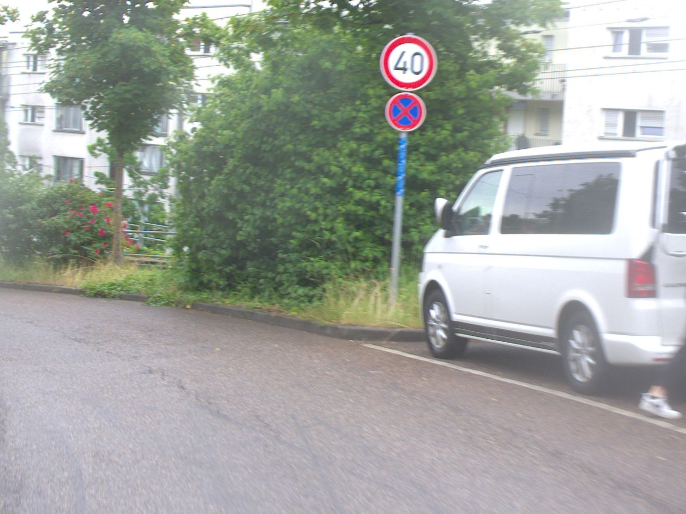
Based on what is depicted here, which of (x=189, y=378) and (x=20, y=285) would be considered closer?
(x=189, y=378)

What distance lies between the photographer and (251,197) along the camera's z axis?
67.8ft

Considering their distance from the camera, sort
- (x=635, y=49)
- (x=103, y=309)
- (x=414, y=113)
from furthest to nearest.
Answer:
(x=635, y=49), (x=103, y=309), (x=414, y=113)

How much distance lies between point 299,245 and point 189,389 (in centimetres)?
637

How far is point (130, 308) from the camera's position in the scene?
22290 millimetres

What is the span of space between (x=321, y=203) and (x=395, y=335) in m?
2.67

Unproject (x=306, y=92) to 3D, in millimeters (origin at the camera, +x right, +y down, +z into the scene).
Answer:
(-424, -1888, 17904)

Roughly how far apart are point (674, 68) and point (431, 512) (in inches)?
1745

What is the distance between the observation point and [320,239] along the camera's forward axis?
1874 cm

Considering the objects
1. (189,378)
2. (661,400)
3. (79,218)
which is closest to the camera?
(661,400)

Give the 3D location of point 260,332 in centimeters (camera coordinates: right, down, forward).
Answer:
(-96, 87, 1811)

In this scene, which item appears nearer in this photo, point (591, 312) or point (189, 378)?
point (591, 312)

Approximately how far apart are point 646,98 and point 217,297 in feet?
107

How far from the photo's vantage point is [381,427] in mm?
11079

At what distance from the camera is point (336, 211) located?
18.3m

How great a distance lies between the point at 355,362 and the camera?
49.4 feet

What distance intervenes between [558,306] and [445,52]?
5.10 m

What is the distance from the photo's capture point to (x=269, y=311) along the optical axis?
19.5m

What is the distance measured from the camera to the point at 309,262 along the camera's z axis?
62.7 feet

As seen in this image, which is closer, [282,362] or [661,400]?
[661,400]

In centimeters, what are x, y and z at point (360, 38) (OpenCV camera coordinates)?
(21, -261, 1862)

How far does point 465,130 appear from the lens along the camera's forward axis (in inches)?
704

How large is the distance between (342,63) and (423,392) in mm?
5599
